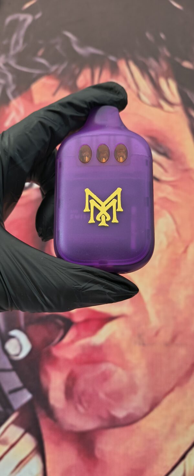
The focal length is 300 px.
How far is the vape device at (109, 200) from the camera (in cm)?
15.3
